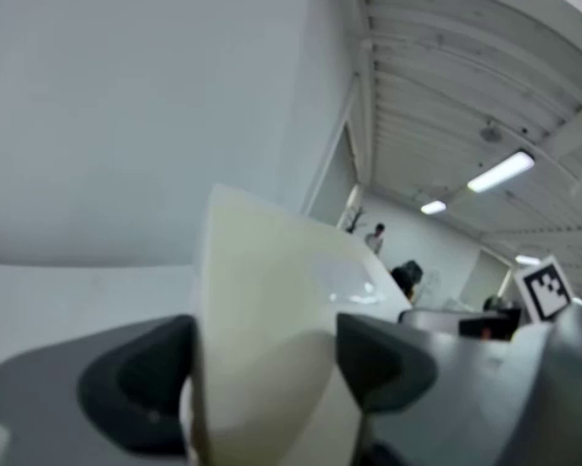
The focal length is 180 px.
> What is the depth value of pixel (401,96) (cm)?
156.6 cm
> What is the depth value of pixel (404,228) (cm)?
470.4 cm
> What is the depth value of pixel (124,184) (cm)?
34.6 cm
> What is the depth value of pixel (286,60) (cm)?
62.7 cm
